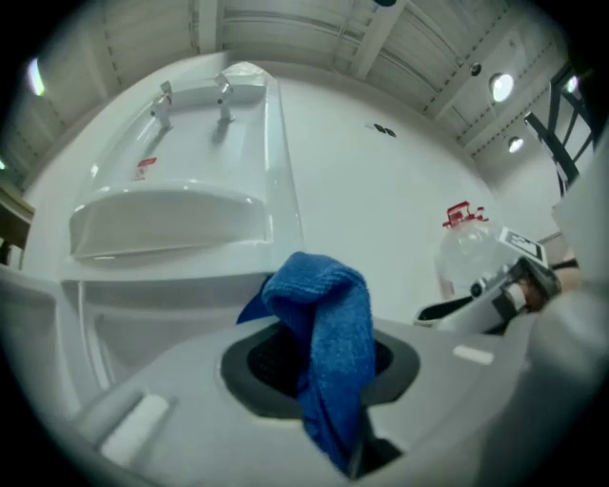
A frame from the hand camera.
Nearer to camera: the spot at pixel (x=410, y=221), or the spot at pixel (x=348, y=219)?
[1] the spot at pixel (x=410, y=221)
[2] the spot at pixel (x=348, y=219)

2

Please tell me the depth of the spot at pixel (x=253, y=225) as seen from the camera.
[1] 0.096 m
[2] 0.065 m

1

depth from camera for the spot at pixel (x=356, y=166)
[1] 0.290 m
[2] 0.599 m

2

